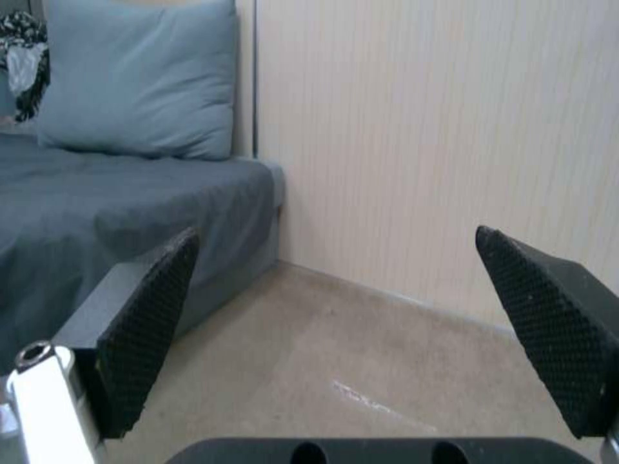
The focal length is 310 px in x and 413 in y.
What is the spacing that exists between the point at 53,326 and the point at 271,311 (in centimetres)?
52.1

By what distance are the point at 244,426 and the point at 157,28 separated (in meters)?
0.977

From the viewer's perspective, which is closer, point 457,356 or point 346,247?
point 457,356

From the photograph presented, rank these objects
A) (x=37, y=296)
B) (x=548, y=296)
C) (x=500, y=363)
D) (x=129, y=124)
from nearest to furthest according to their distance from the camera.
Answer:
(x=548, y=296) → (x=37, y=296) → (x=500, y=363) → (x=129, y=124)

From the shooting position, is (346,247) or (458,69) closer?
(458,69)

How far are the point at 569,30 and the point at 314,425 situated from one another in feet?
2.777

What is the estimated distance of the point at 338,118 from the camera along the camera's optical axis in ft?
3.229

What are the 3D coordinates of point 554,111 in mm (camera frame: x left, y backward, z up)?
(-581, -742, 220)

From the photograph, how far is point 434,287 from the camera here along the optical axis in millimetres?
965

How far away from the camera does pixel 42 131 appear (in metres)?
1.016

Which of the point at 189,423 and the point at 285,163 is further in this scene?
the point at 285,163

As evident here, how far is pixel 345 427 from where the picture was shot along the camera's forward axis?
1.958 ft

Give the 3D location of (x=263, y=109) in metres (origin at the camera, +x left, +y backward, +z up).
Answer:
(0.164, -1.096, 0.326)

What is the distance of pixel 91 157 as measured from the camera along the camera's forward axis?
0.922 metres

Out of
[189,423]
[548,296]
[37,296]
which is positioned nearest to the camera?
[548,296]

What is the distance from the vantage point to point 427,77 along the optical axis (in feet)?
2.785

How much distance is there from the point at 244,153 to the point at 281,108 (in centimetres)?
20.6

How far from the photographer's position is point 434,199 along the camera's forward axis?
0.909 metres

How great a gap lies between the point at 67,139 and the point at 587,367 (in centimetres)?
128.1

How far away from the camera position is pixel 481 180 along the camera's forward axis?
0.844 m

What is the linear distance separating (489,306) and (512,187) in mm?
266

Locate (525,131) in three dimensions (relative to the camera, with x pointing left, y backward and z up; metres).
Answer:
(-0.536, -0.776, 0.192)

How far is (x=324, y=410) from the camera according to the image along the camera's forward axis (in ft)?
2.047
